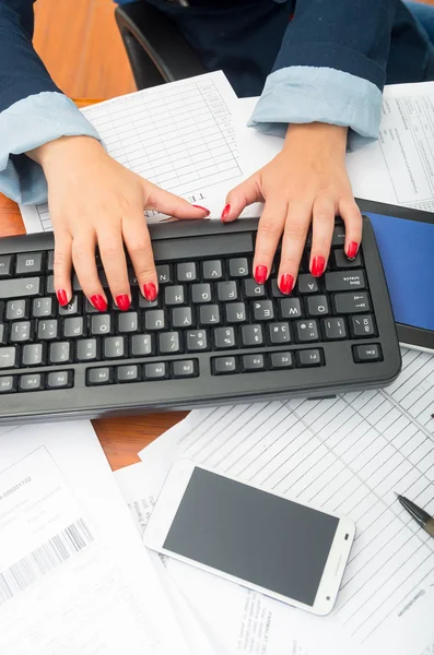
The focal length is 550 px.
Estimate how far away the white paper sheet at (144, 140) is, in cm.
59.0
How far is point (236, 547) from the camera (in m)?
0.432
